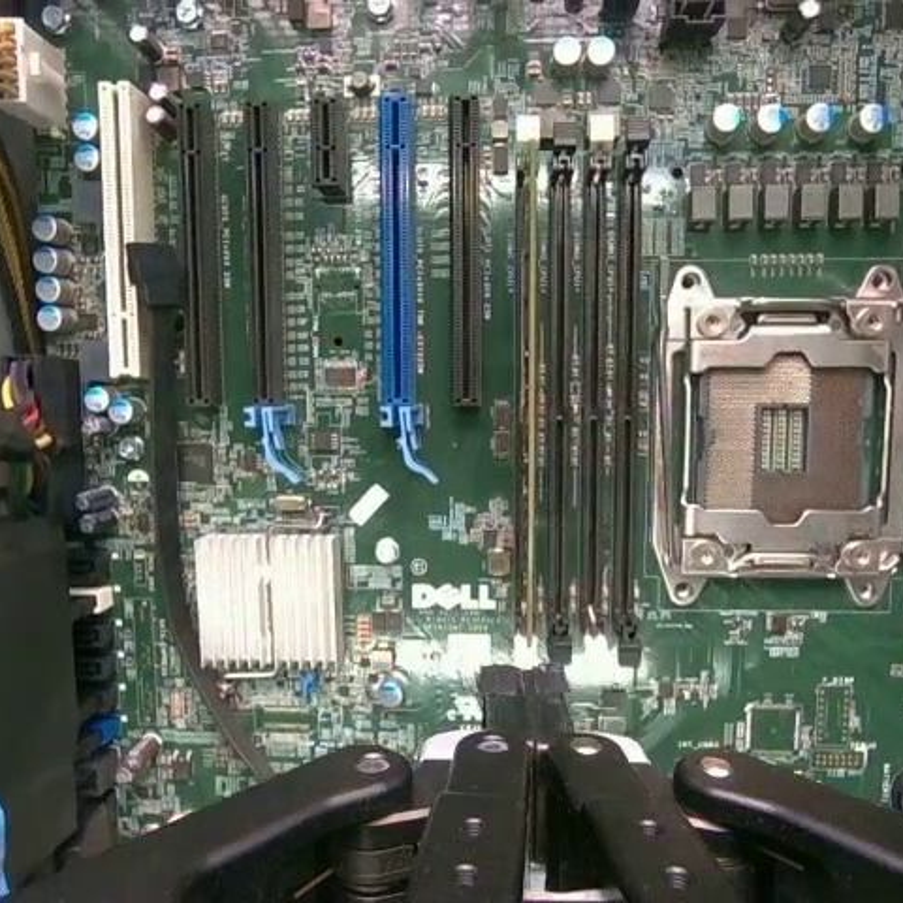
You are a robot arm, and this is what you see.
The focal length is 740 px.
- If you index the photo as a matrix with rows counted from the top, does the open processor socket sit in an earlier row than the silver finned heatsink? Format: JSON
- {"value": "yes"}
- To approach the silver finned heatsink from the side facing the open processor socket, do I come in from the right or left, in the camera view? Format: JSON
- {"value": "right"}
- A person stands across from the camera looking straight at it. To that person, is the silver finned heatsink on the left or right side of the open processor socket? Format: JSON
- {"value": "right"}
